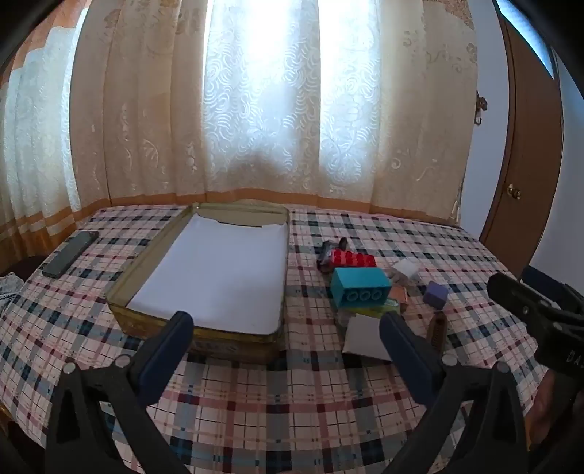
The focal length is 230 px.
Of the pair pixel (x=409, y=275) and pixel (x=265, y=173), the one farther out is pixel (x=265, y=173).
In camera coordinates, pixel (x=262, y=352) has a depth of 18.7 centimeters.
As the crow flies, pixel (x=257, y=383) to pixel (x=139, y=135) is 57.2 centimeters.
The distance from the camera to pixel (x=226, y=320) comes out to 23.8 centimeters.
In the real scene, pixel (x=262, y=352) and pixel (x=226, y=320) are separated by 7.0 centimeters, point to point.
